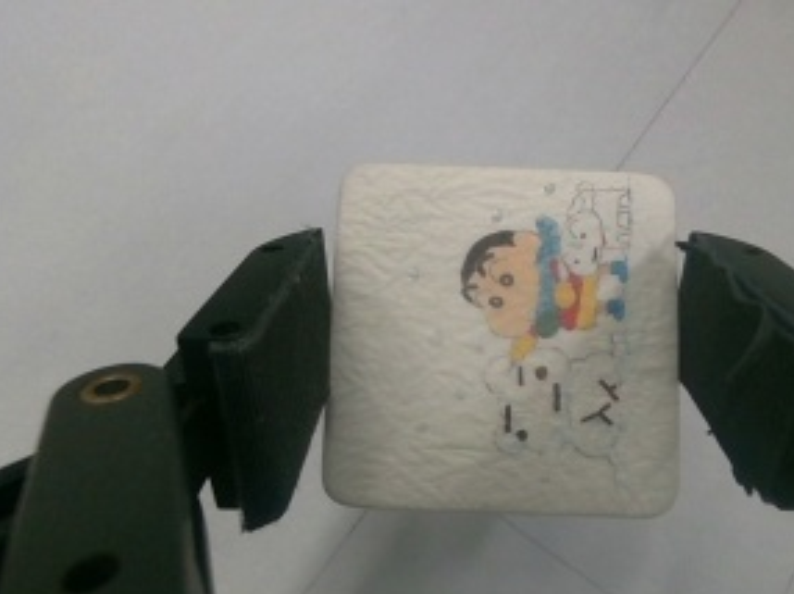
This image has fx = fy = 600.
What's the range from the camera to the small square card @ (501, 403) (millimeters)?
92

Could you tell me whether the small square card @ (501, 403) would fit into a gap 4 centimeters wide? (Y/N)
N

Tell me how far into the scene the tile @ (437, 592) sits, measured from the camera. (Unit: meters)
0.14

